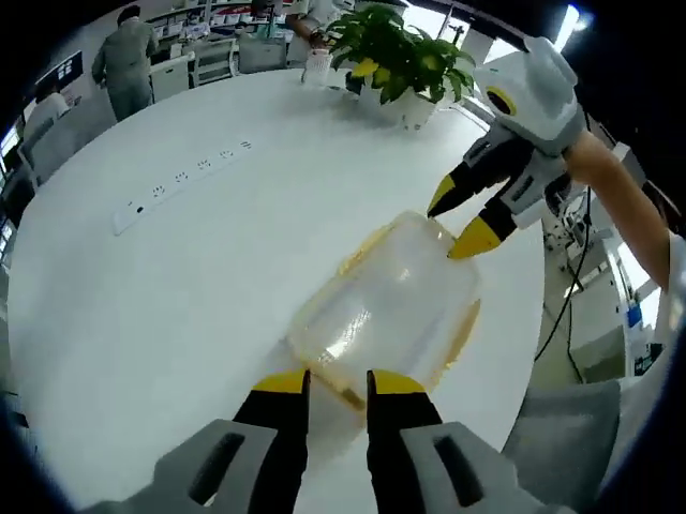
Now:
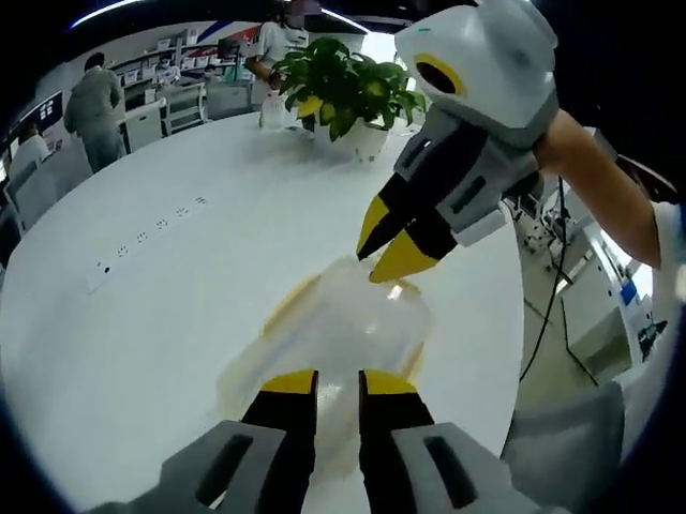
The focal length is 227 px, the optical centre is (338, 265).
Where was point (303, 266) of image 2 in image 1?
[355, 219]
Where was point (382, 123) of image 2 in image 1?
[429, 95]
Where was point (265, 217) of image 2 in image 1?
[314, 168]
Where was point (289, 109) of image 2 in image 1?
[336, 69]
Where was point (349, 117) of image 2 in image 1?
[401, 84]
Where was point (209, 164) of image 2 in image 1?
[251, 113]
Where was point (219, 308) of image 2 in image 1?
[268, 253]
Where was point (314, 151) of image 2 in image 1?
[358, 111]
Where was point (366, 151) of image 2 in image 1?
[412, 119]
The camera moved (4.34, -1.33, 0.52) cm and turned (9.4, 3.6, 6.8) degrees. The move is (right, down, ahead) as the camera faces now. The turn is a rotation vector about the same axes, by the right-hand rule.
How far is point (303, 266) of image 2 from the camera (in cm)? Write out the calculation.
Same point in image 1: (355, 219)
Lens distortion: small
Corrected for the turn = (355, 219) rotated by (-9.4, -3.6, -6.8) degrees = (337, 256)
Parallax in x = 337 - 303 = 34 px
Pixels from centre = 337 - 338 = -1 px
Depth = (focal length · move right - pixels from centre · move ahead) / parallax = (227 · 4.34 - (-1) · 0.52) / 34 = (985.18 - (-0.52)) / 34 = 985.7 / 34 = 29.0 cm
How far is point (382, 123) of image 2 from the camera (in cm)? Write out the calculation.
Same point in image 1: (429, 95)
Lens distortion: too large to triangulate
Depth ≈ 49.4 cm
